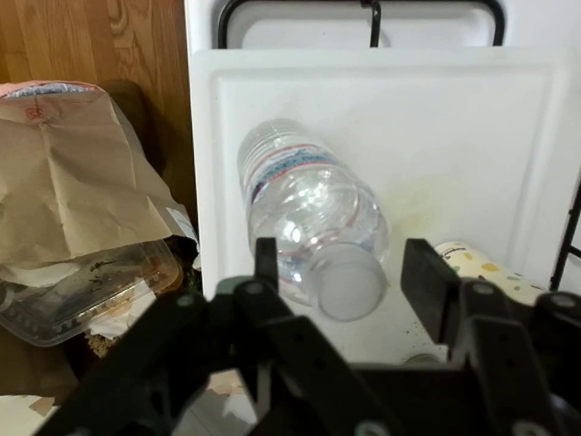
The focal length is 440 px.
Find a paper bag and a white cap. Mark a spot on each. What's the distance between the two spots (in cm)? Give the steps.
Paper bag: pixel (52, 192), depth ≈ 50.7 cm
White cap: pixel (348, 283), depth ≈ 15.4 cm
Gap in the image plane ≈ 27.2 cm
Depth gap = 50.7 - 15.4 = 35.3 cm
Total distance = √(gap in the image plane² + depth gap²) = √(27.2² + 35.3²) = 44.6 cm
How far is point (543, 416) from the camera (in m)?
0.072
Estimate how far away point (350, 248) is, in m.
0.157
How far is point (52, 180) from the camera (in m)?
0.519
